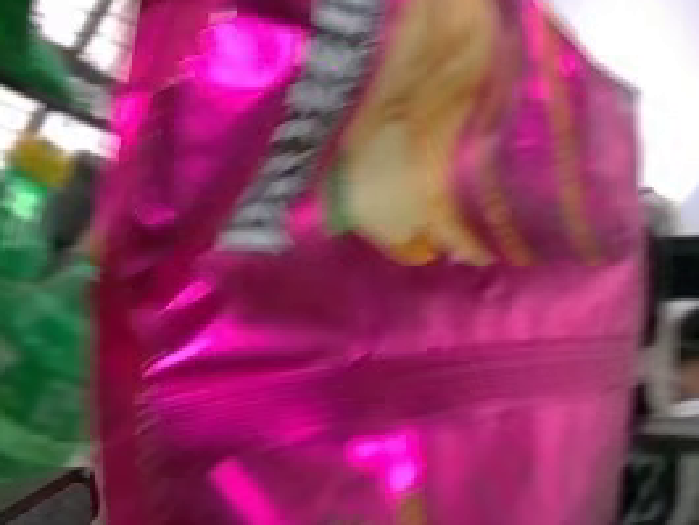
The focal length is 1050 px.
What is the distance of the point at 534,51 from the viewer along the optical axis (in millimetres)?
180

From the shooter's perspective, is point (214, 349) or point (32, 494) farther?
point (214, 349)

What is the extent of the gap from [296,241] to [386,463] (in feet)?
0.11

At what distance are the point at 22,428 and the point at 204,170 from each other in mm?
362

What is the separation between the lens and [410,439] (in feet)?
0.46

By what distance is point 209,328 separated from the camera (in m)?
0.11

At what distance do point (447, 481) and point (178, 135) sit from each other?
7.0 centimetres

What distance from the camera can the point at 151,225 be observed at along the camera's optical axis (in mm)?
104

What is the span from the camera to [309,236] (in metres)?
0.12

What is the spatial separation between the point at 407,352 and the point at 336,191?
1.06 inches

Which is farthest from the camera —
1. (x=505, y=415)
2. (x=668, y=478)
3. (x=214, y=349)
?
(x=668, y=478)

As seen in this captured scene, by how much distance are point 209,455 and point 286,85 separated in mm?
41

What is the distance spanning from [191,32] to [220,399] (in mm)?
37

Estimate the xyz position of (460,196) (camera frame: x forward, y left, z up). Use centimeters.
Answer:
(15.7, -1.6, 0.9)

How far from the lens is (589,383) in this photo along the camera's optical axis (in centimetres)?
20.5

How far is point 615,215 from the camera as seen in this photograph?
216 millimetres

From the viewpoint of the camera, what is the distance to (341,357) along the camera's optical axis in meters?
0.13

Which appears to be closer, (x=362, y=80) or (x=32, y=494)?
(x=32, y=494)

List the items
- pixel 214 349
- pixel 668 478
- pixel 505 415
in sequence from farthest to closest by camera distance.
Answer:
pixel 668 478
pixel 505 415
pixel 214 349

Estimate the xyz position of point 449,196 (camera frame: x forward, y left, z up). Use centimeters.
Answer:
(15.4, -1.5, 0.9)

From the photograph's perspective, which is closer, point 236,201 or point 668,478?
point 236,201

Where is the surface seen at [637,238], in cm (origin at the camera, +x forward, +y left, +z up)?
(23.0, -6.3, 0.5)

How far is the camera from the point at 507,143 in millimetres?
171
